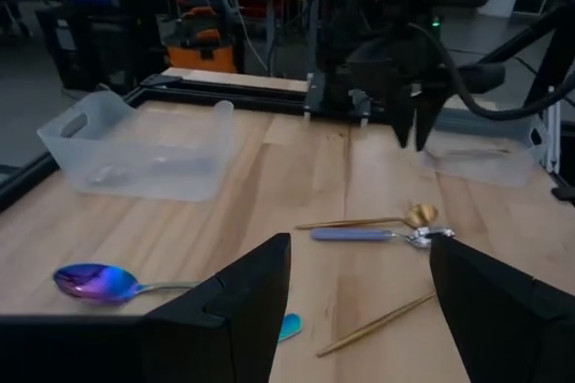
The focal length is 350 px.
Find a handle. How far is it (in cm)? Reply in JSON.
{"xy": [324, 233], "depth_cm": 40.6}
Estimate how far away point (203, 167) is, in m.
0.416
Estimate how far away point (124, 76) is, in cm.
257.5
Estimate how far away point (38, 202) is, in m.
0.410
